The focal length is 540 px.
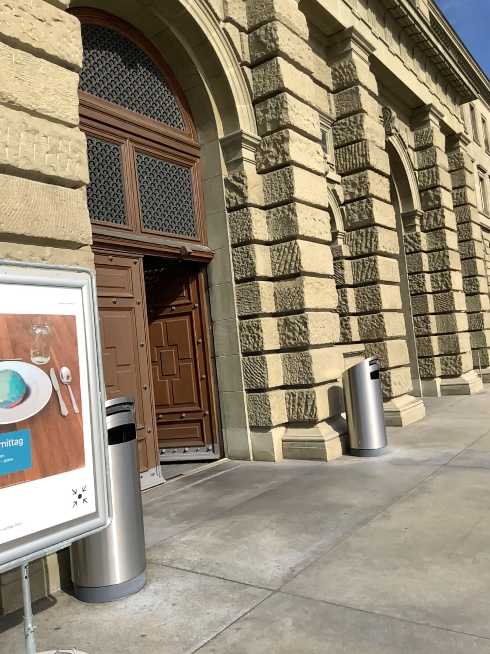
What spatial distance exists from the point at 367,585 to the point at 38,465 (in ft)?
6.96

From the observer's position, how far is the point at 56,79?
14.5 feet

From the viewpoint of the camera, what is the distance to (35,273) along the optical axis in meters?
2.76

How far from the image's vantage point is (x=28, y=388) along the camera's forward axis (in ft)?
8.53

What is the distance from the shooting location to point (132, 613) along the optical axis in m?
3.15

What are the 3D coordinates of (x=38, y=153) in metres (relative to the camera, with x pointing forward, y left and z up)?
(4.16, 1.58, 1.28)

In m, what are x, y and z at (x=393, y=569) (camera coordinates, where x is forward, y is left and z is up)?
(3.50, -0.96, -1.61)

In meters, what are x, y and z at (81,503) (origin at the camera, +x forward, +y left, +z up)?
(2.80, 0.84, -0.95)

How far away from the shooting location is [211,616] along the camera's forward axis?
10.1 feet

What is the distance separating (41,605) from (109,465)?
116cm

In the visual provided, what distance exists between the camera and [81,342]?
288 cm

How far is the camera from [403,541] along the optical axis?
386cm

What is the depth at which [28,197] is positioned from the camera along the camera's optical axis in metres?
4.05

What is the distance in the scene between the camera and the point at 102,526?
9.60 ft
